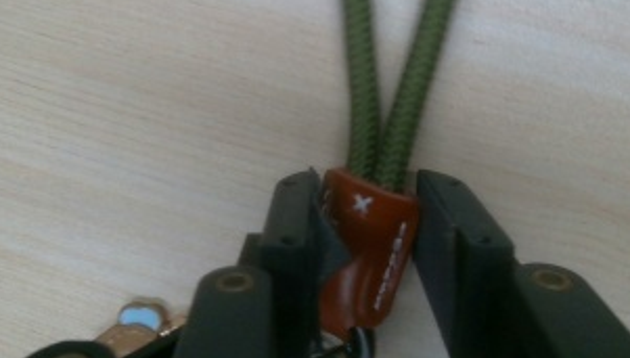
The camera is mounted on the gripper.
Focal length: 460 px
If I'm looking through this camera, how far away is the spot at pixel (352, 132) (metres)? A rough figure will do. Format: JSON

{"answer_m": 0.11}

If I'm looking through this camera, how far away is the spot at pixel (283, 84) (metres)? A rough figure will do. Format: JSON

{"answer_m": 0.11}

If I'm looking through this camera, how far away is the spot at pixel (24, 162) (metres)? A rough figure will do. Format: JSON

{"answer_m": 0.13}

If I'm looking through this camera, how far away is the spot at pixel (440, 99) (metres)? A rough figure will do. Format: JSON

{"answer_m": 0.11}

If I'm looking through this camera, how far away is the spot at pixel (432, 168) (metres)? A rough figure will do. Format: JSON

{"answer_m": 0.11}

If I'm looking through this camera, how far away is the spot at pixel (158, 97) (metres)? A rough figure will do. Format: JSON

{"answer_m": 0.12}

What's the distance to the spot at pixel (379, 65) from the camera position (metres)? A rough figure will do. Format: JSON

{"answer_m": 0.11}

